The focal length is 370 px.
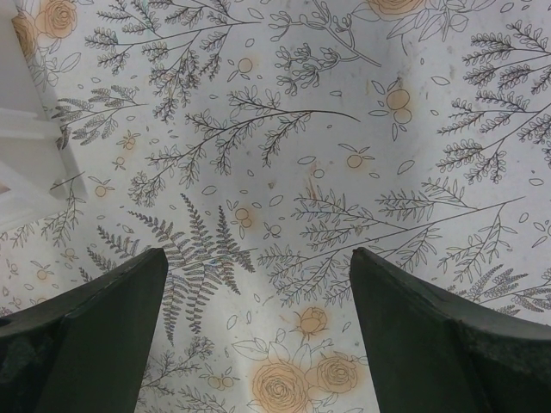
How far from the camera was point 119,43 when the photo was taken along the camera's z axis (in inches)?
9.70

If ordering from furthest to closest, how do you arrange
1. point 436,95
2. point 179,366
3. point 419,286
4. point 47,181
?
point 179,366 > point 47,181 > point 436,95 > point 419,286

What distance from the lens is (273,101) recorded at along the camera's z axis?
0.232 metres

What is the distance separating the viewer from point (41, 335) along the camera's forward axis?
0.215ft

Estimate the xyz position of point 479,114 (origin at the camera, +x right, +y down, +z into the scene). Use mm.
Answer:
(114, -51, 212)

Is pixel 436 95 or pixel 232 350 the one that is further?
pixel 232 350

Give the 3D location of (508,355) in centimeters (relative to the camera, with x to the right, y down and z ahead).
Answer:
(3.5, 2.2, 5.6)

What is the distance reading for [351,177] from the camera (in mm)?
230

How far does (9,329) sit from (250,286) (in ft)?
0.618

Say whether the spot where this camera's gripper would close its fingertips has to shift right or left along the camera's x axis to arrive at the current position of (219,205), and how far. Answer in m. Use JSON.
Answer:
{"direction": "left", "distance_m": 0.029}

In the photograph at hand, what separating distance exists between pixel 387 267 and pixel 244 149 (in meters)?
0.144

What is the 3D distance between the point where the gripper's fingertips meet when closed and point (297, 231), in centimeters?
9.4

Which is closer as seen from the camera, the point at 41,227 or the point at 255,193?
the point at 255,193

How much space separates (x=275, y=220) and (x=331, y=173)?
0.047 meters

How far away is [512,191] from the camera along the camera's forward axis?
21.4 centimetres

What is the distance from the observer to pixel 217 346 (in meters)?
0.261

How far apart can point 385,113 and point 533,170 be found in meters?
0.086

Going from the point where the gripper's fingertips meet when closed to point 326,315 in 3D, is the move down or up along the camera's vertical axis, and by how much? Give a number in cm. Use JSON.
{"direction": "down", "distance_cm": 5.1}

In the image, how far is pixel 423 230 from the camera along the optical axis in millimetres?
226

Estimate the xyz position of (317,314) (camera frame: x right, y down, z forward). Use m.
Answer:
(0.027, 0.071, 0.245)

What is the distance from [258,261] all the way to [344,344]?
78 mm

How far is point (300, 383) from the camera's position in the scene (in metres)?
0.253

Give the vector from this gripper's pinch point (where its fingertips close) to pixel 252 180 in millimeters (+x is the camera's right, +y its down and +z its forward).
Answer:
(-7, -37, 92)

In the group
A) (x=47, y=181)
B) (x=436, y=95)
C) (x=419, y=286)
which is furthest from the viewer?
(x=47, y=181)

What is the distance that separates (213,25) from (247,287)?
171 millimetres

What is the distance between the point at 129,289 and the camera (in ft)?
0.353

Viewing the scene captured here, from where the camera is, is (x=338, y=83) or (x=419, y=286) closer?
(x=419, y=286)
